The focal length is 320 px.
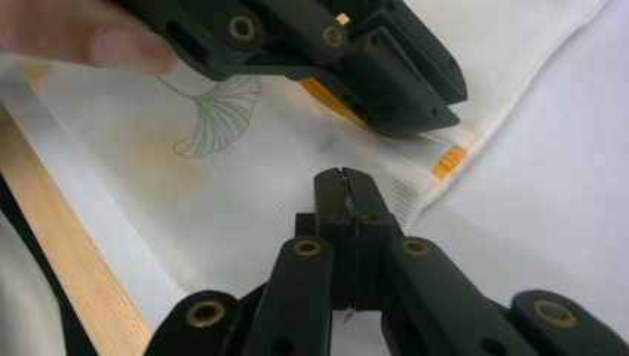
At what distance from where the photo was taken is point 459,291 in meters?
0.054

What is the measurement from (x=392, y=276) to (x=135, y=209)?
0.362 feet

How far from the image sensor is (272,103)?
0.133 m

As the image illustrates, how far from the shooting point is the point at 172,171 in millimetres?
132

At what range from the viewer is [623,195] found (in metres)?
0.094

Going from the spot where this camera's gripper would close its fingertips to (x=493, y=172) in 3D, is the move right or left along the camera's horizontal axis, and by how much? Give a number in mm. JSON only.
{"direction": "right", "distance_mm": 49}

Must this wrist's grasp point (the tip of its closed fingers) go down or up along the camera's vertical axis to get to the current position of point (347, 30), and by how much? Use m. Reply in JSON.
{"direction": "up", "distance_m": 0.047}

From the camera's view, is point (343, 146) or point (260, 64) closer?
point (260, 64)

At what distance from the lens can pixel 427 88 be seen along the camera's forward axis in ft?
0.300

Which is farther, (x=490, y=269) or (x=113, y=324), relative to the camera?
(x=113, y=324)

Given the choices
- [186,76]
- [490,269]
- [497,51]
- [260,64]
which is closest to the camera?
[260,64]

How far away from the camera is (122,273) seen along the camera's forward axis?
0.122 metres

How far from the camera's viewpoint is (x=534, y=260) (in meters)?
0.093

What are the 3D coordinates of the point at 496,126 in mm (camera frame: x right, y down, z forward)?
(62, -17, 109)

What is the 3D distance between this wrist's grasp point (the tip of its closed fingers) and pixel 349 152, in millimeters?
17

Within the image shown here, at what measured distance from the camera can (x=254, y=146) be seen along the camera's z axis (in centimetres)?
12.7

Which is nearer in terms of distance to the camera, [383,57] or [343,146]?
[383,57]

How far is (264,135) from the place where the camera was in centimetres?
12.8

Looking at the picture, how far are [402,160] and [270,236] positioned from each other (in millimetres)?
53

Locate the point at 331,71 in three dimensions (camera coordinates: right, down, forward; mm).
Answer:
(5, -28, 85)

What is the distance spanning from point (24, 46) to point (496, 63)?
13.6 cm

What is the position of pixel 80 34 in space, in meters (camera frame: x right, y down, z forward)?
(-0.046, -0.028, 0.063)

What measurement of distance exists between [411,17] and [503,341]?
0.078 m

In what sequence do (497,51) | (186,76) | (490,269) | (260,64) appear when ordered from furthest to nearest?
(186,76)
(497,51)
(490,269)
(260,64)

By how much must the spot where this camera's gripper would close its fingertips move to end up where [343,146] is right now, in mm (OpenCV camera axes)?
(2, -18, 7)

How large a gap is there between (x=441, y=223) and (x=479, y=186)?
18mm
